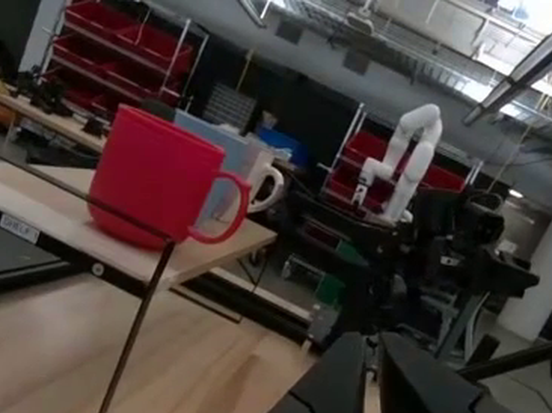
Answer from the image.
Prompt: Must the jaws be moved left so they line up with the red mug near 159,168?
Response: Yep

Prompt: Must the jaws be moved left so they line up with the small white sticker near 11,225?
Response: Yep

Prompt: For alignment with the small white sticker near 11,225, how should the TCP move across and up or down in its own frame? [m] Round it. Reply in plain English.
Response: To line the gripper up with the small white sticker near 11,225 in its own frame, it should move 0.22 meters to the left and 0.02 meters down.

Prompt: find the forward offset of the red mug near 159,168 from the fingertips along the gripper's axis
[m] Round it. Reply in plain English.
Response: Counting only the direction the gripper points, the red mug near 159,168 is ahead of the jaw tips by 0.26 meters.

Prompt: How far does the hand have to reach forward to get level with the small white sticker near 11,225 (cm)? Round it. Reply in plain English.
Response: The remaining forward travel before the fingers are even with the small white sticker near 11,225 is 21 centimeters.

